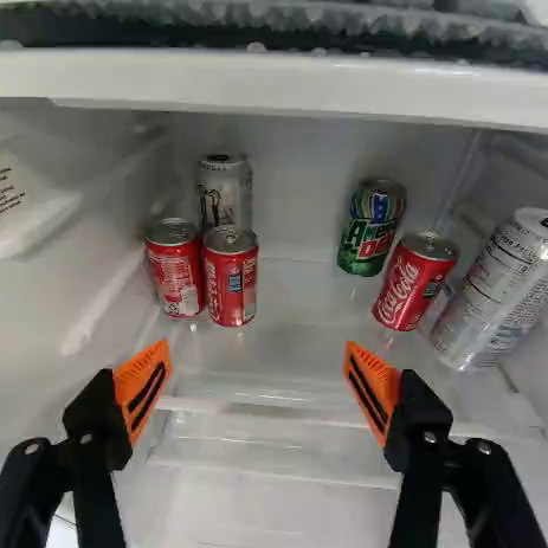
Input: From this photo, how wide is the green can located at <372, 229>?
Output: 64 mm
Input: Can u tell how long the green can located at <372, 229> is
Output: 125 mm
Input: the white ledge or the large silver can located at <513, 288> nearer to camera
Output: the white ledge
